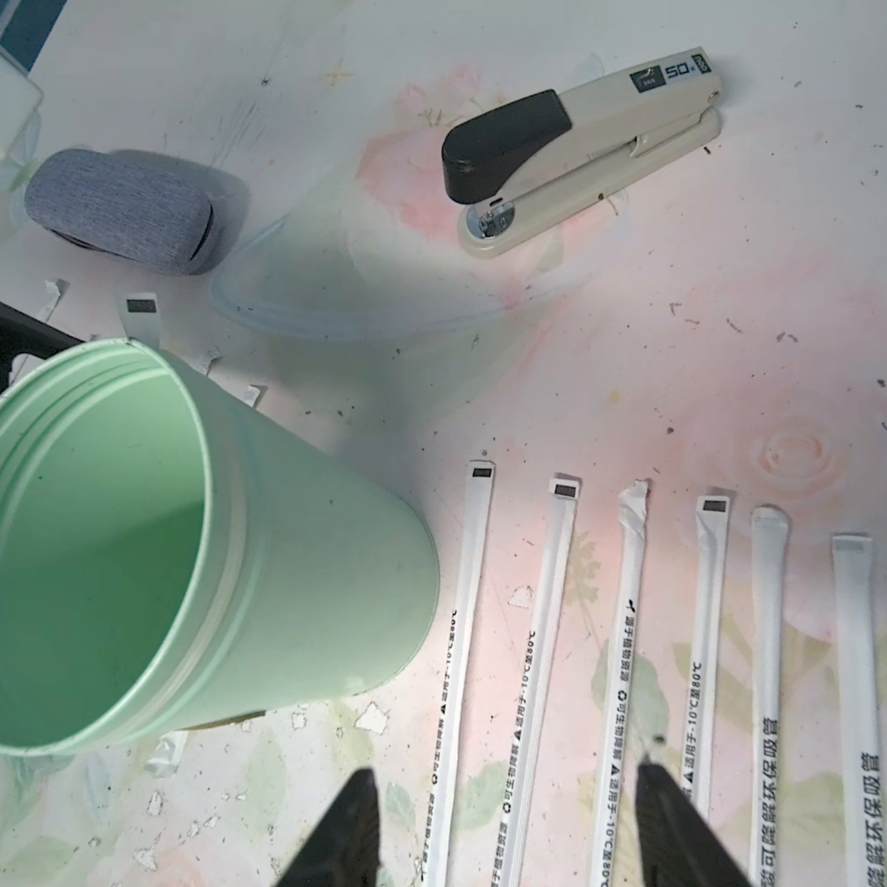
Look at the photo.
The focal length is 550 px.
Forward gap along the approach axis between gripper tips and the grey case @ <130, 211>? Give it in cm.
Answer:
33.5
Forward gap along the approach axis between gripper tips and the stapler @ <553, 150>? Give it in cm.
Answer:
25.7
Forward gap along the approach axis between gripper tips and the mint-green storage cup @ <81, 628>? Give it in cm.
Answer:
9.5
Gripper needs to go left or right to reach the mint-green storage cup @ <81, 628>?
Answer:
left
